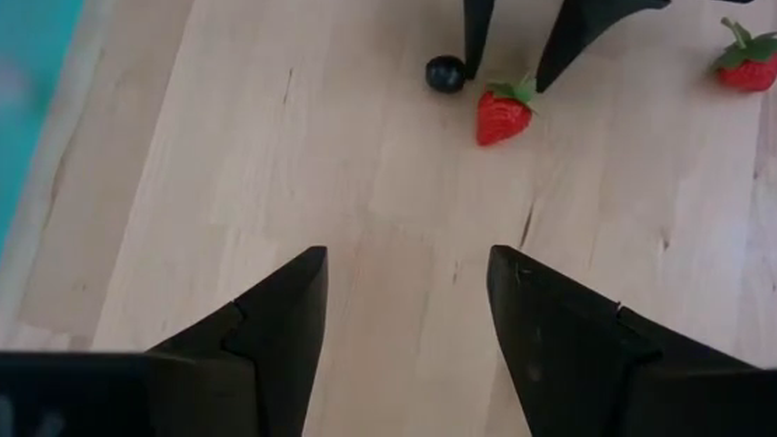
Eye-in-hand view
If the camera photo were rotated 360 degrees, which side of the strawberry near 751,63 would the small dark round fruit near 445,77 appear on: right or left?
(A) right
(B) left
Answer: B
To keep a tool well away from the strawberry near 751,63, on which side of the small dark round fruit near 445,77 should it wait, left or right in the image?
(A) left
(B) right
Answer: A
